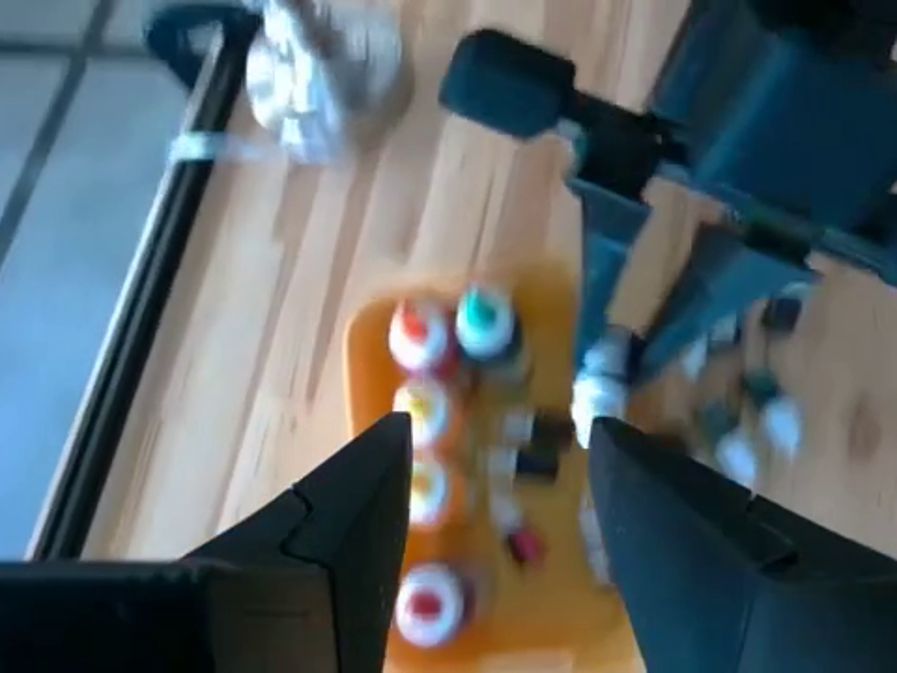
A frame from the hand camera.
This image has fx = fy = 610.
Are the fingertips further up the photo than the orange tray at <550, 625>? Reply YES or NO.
YES

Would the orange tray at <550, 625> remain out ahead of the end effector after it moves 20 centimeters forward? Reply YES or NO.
NO

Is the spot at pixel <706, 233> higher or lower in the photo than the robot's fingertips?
Higher

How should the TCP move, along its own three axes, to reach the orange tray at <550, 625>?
Right 4.1 centimeters, down 20.3 centimeters and forward 16.1 centimeters

